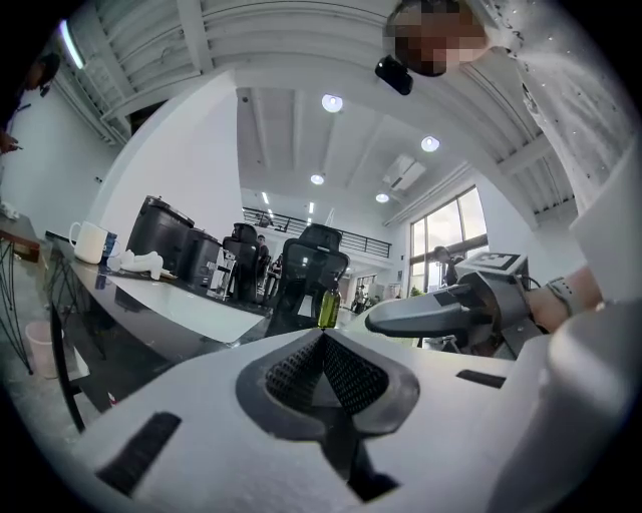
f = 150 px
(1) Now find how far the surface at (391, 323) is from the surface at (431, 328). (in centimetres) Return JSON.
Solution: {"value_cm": 4.2}
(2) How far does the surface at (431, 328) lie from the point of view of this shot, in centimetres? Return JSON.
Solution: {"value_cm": 12.5}
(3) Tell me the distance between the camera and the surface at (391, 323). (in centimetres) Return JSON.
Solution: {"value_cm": 14.6}
